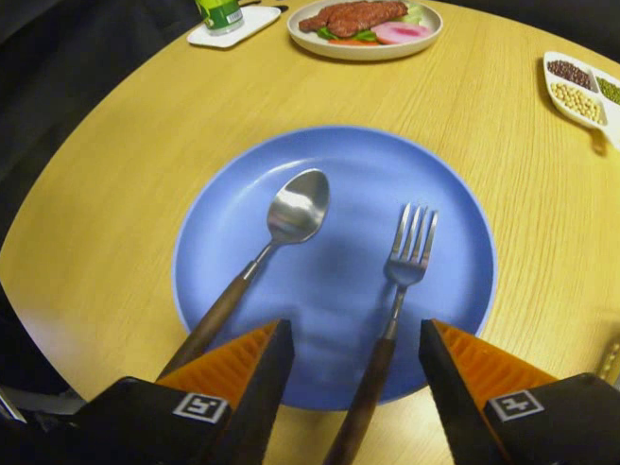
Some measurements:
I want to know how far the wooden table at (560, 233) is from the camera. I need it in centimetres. 18 cm.
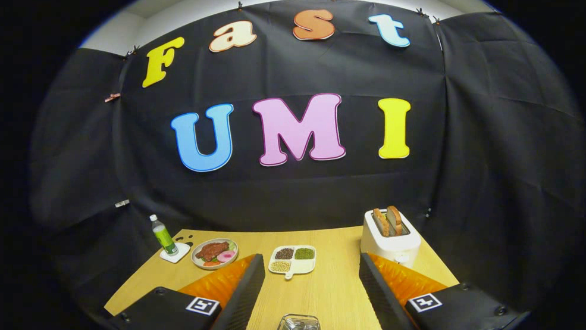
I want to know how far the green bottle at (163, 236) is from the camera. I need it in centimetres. 65 cm.
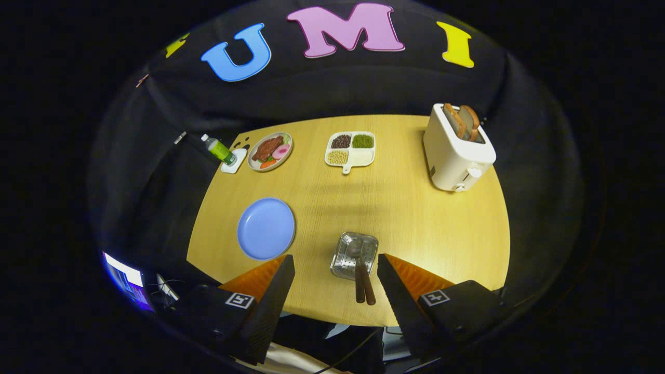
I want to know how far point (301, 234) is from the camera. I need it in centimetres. 44 cm.
